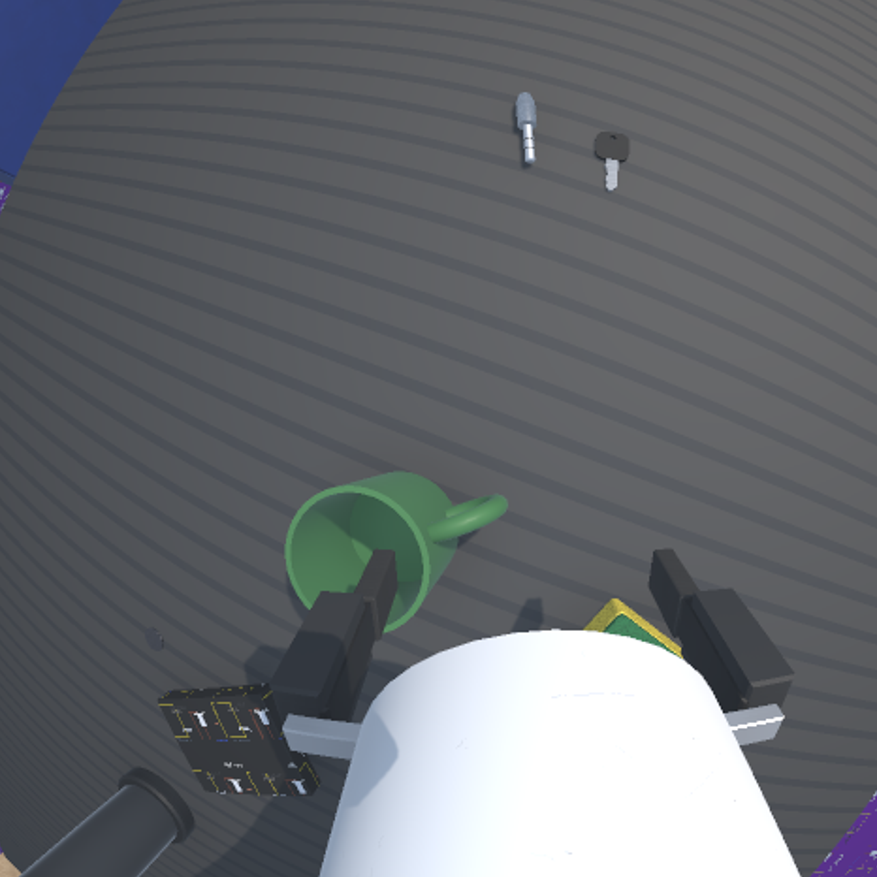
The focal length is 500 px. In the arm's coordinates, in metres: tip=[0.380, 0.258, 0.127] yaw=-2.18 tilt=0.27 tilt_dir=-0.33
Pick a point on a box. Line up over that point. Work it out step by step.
Box: at (238, 742)
Where the gripper would land: (529, 518)
Offset right in the image ≈ -0.215 m
Offset up in the image ≈ -0.187 m
Image right, in the arm's axes = (cos(yaw), sin(yaw)) = (cos(-2.18), sin(-2.18)) = (-0.572, -0.820)
Image up, in the arm's axes = (-sin(yaw), cos(yaw)) = (0.820, -0.572)
Move = offset right × image right + offset up × image up = -0.215 × (-0.572, -0.820) + (-0.187) × (0.820, -0.572) = (-0.030, 0.283) m
Goal = tip + move = (0.380, 0.258) + (-0.030, 0.283) = (0.350, 0.541) m
Length of the move = √((-0.030)² + 0.283²) = 0.285 m
Lined up to begin with (within 0.02 m)? 0.285 ≥ 0.02, so no
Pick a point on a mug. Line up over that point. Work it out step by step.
Mug: at (367, 526)
Where the gripper would land: (529, 518)
Offset right in the image ≈ -0.101 m
Offset up in the image ≈ -0.008 m
Image right, in the arm's axes = (cos(yaw), sin(yaw)) = (cos(-2.18), sin(-2.18)) = (-0.572, -0.820)
Image up, in the arm's axes = (-sin(yaw), cos(yaw)) = (0.820, -0.572)
Move = offset right × image right + offset up × image up = -0.101 × (-0.572, -0.820) + (-0.008) × (0.820, -0.572) = (0.051, 0.087) m
Goal = tip + move = (0.380, 0.258) + (0.051, 0.087) = (0.431, 0.345) m
Length of the move = √(0.051² + 0.087²) = 0.101 m
Lined up to begin with (within 0.02 m)? 0.101 ≥ 0.02, so no
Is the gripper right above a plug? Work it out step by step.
Plug: at (527, 123)
Where the gripper would land: (529, 518)
Offset right in the image ≈ -0.003 m
Offset up in the image ≈ 0.258 m
Image right, in the arm's axes = (cos(yaw), sin(yaw)) = (cos(-2.18), sin(-2.18)) = (-0.572, -0.820)
Image up, in the arm's axes = (-sin(yaw), cos(yaw)) = (0.820, -0.572)
Move = offset right × image right + offset up × image up = -0.003 × (-0.572, -0.820) + 0.258 × (0.820, -0.572) = (0.213, -0.145) m
Goal = tip + move = (0.380, 0.258) + (0.213, -0.145) = (0.593, 0.113) m
Length of the move = √(0.213² + (-0.145)²) = 0.258 m
Lined up (within 0.02 m)? 0.258 ≥ 0.02, so no
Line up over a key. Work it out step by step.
Key: at (612, 155)
Where the gripper would land: (529, 518)
Offset right in the image ≈ 0.054 m
Offset up in the image ≈ 0.236 m
Image right, in the arm's axes = (cos(yaw), sin(yaw)) = (cos(-2.18), sin(-2.18)) = (-0.572, -0.820)
Image up, in the arm's axes = (-sin(yaw), cos(yaw)) = (0.820, -0.572)
Move = offset right × image right + offset up × image up = 0.054 × (-0.572, -0.820) + 0.236 × (0.820, -0.572) = (0.163, -0.179) m
Goal = tip + move = (0.380, 0.258) + (0.163, -0.179) = (0.543, 0.079) m
Length of the move = √(0.163² + (-0.179)²) = 0.242 m
Lined up to begin with (within 0.02 m)? 0.242 ≥ 0.02, so no
